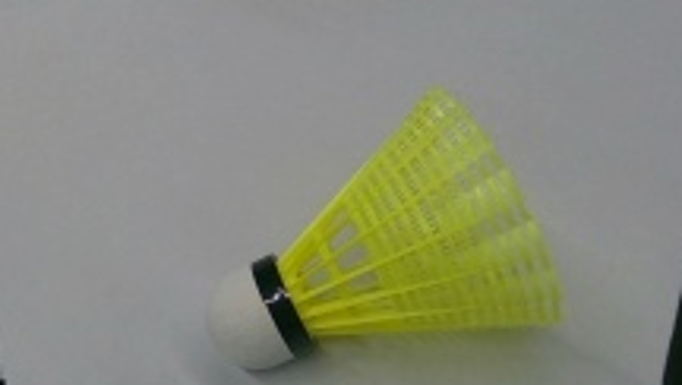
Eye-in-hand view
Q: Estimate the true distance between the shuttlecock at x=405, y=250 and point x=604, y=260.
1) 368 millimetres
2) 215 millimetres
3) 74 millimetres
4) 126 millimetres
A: 3) 74 millimetres
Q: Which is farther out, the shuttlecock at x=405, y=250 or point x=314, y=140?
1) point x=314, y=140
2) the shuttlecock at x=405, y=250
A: 1) point x=314, y=140
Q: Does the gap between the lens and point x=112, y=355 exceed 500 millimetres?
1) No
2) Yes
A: 1) No
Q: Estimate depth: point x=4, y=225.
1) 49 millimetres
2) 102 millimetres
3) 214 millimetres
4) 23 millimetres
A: 3) 214 millimetres
